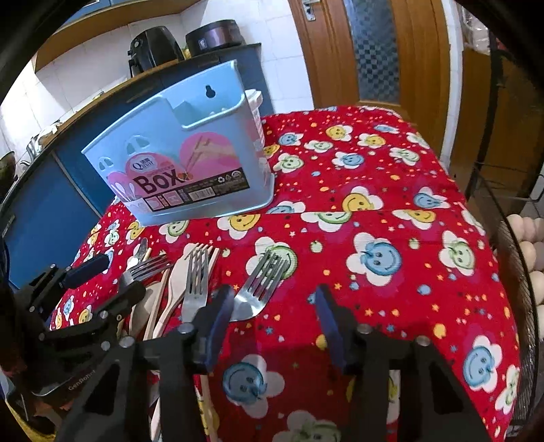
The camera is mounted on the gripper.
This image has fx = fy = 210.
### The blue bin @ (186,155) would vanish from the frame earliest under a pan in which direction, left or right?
right

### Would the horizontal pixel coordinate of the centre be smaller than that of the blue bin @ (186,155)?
no

